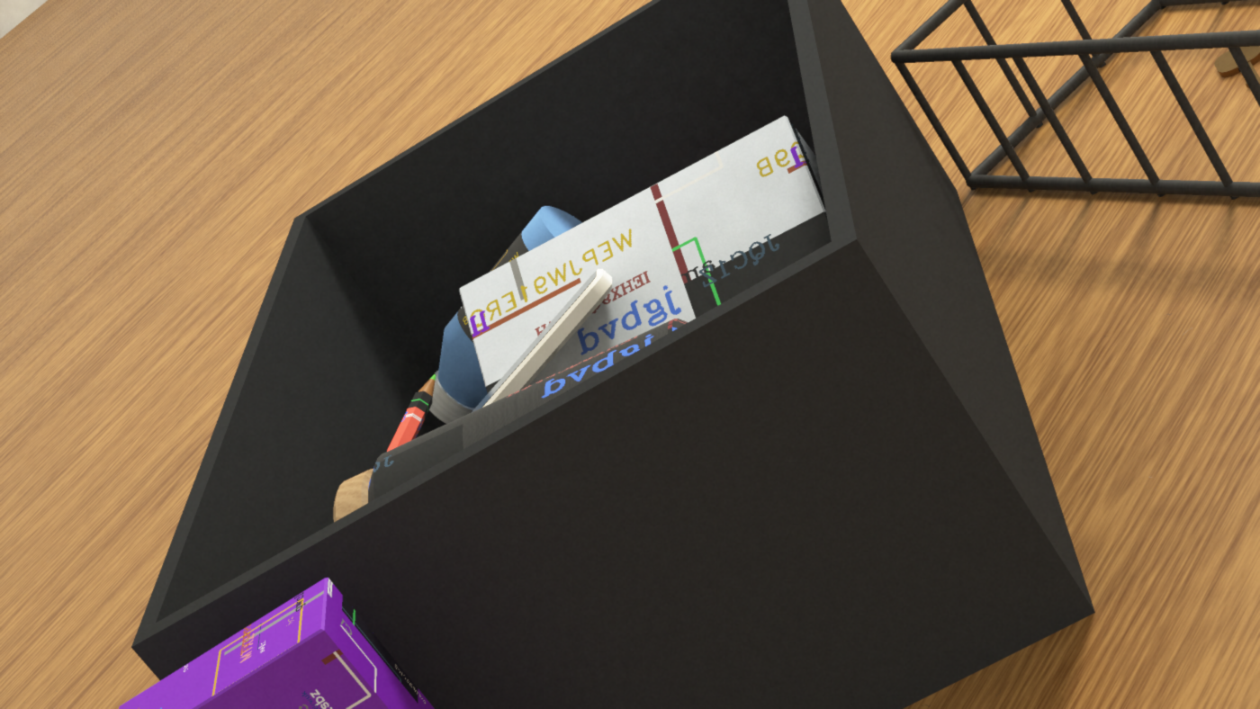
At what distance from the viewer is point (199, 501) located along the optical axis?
87.8 cm

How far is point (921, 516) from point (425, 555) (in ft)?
0.570

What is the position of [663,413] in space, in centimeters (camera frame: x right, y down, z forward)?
(1.1, 2.0, 74.9)

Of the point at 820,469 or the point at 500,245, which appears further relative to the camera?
the point at 500,245

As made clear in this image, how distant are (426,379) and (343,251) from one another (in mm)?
84

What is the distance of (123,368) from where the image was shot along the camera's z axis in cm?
178.4

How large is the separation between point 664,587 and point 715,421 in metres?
0.069

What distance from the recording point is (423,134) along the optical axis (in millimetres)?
1842

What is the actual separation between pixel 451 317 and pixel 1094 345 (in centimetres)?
37.3

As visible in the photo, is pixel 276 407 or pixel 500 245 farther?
pixel 500 245

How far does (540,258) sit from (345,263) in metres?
0.218

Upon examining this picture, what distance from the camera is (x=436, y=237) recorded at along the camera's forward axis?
114.6cm

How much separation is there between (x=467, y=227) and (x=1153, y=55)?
0.374 metres

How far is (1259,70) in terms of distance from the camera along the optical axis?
41.50 inches

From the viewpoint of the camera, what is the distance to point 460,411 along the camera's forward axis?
1.120 m

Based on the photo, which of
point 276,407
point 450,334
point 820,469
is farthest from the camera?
point 450,334

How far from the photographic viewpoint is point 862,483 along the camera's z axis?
2.494 ft

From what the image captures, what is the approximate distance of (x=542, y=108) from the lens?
1.114 m

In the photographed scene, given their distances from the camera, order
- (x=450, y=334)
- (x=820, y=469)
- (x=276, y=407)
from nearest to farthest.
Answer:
(x=820, y=469)
(x=276, y=407)
(x=450, y=334)

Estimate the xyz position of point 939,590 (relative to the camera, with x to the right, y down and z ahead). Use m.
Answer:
(0.109, 0.083, 0.779)

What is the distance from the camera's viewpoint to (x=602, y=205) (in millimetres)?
1138

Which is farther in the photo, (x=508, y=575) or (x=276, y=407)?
(x=276, y=407)

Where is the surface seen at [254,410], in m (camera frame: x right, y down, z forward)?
(-0.165, 0.025, 0.966)
